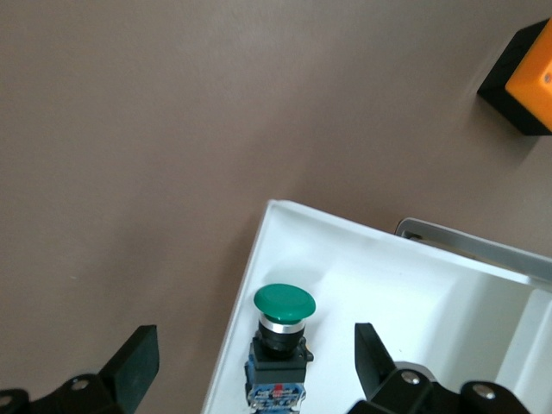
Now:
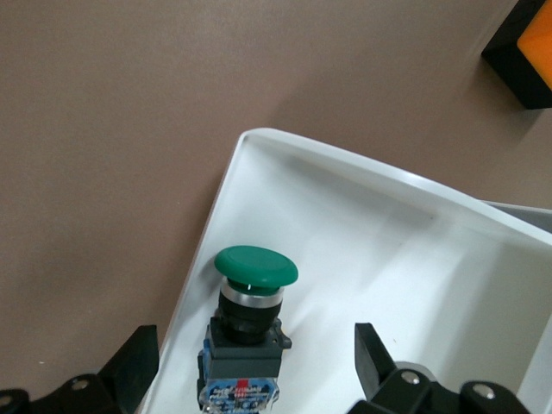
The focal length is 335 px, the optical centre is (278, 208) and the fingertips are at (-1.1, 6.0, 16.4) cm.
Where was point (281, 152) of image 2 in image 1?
[300, 215]
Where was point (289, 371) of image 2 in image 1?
[314, 375]
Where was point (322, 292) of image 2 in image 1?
[338, 314]
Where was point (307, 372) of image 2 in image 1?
[329, 376]
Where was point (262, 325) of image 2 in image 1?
[291, 345]
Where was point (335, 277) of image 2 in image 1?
[347, 303]
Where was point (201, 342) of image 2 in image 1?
[246, 356]
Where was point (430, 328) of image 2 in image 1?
[430, 340]
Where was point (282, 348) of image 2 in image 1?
[306, 360]
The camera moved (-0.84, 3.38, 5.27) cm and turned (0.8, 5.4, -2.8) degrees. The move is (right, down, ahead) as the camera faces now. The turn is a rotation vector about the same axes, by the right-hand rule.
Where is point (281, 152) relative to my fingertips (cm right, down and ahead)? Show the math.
In image 1: (300, 215)
Lens distortion: small
Without the rotation = (300, 215) rotated by (-0.8, -5.4, 2.8) degrees = (268, 220)
Shift in y = 220 − 152 = 68 px
Pixels from centre = 220 − 208 = 12 px
Depth = (focal length × move down − pixels from centre × move ahead) ÷ shift = (335 × 3.38 − 12 × 5.27) ÷ 68 = (1132.3 − 63.24) ÷ 68 = 1069.06 ÷ 68 = 15.7 cm
Right of the camera = (x − centre x) × depth ÷ focal length = (281 − 278) × 15.7 ÷ 335 = 0.1 cm
Down from the camera = (y − centre y) × depth ÷ focal length = (152 − 208) × 15.7 ÷ 335 = -2.6 cm
From the fingertips = (right, down, depth) − fingertips = (0.1, -2.6, 15.7) − (-1.1, 6.0, 16.4) = (1.2, -8.6, -0.7) cm
Between the fingers? no
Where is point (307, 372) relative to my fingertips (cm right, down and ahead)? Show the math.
In image 1: (329, 376)
Lens distortion: small
Without the rotation = (329, 376) rotated by (-0.8, -5.4, 2.8) degrees = (289, 382)
Shift in x = 289 − 307 = -18 px
Pixels from centre = 289 − 278 = 11 px
Depth = (focal length × move right − pixels from centre × move ahead) ÷ shift = (335 × (-0.84) − 11 × 5.27) ÷ (-18) = (-281.4 − 57.97) ÷ (-18) = -339.37 ÷ (-18) = 18.9 cm
Right of the camera = (x − centre x) × depth ÷ focal length = (307 − 278) × 18.9 ÷ 335 = 1.6 cm
Down from the camera = (y − centre y) × depth ÷ focal length = (372 − 208) × 18.9 ÷ 335 = 9.3 cm
From the fingertips = (right, down, depth) − fingertips = (1.6, 9.3, 18.9) − (-1.1, 6.0, 16.4) = (2.7, 3.3, 2.5) cm
Between the fingers? no
